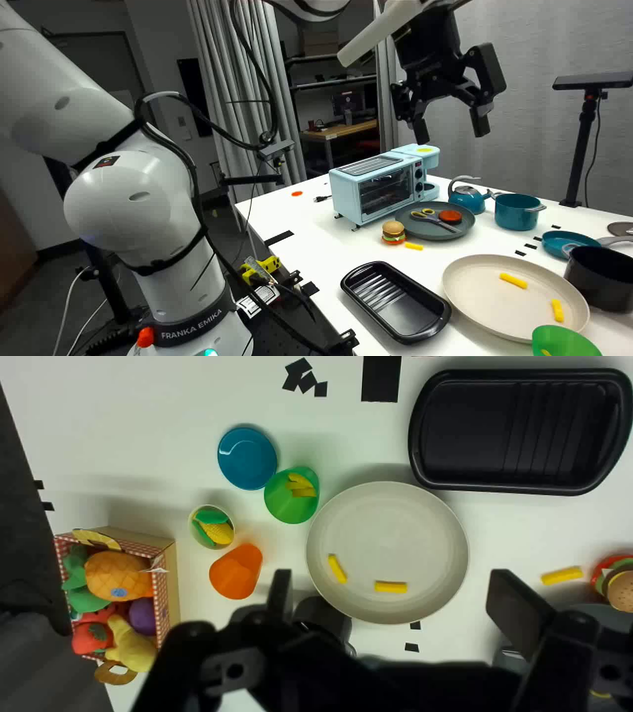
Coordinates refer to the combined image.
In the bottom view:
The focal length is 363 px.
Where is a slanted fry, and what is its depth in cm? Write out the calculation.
Position in the image: (338, 569)
Endpoints: (328, 555), (345, 584)
Size in pixels = sqrt((345 - 328)**2 + (584 - 555)**2) = 34 px
Real size ~ 5.7 cm
Depth = focal length * real size / size in pixels = 363 * 5.7 / 34 = 60.9 cm
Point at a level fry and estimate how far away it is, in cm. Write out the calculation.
Position in the image: (390, 587)
Endpoints: (373, 586), (407, 588)
Size in pixels = sqrt((407 - 373)**2 + (588 - 586)**2) = 34 px
Real size ~ 5.5 cm
Depth = focal length * real size / size in pixels = 363 * 5.5 / 34 = 58.7 cm
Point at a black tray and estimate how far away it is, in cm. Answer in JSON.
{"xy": [519, 430], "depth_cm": 47.9}
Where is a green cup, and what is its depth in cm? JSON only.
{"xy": [284, 506], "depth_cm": 54.7}
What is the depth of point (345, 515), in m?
0.574
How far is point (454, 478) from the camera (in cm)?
51.0
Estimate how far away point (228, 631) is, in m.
0.116
